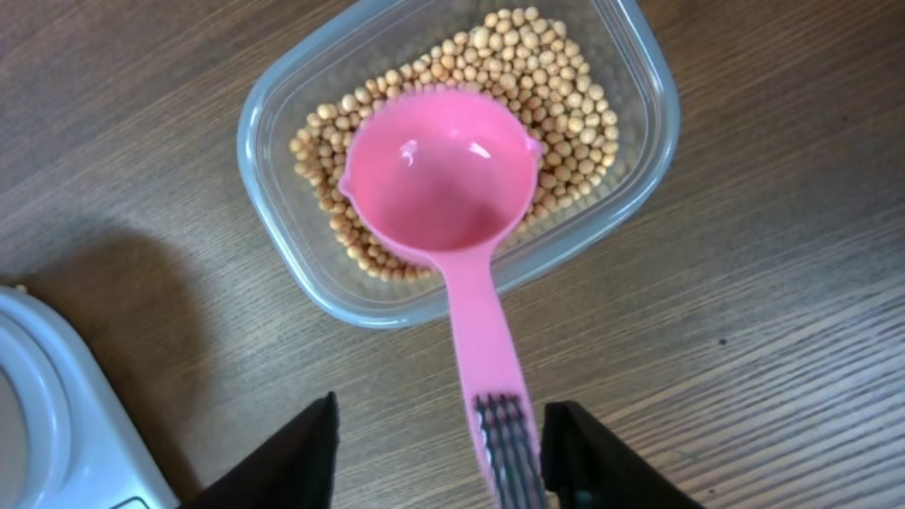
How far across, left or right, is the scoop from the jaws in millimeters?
I'd say 4 mm to the left.
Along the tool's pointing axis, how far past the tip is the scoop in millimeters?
Something like 110 mm.
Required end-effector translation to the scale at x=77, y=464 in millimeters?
It's 208 mm to the left, 141 mm down and 108 mm forward.
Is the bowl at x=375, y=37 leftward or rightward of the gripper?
For the bowl, it's left.
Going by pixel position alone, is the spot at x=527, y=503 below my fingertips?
Yes.
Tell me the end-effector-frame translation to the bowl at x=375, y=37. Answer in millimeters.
In the end effector's own frame, reaching the bowl at x=375, y=37 takes a move of 29 mm to the left, 74 mm up and 126 mm forward.
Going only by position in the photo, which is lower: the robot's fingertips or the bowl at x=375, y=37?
In the photo, the robot's fingertips appear lower than the bowl at x=375, y=37.
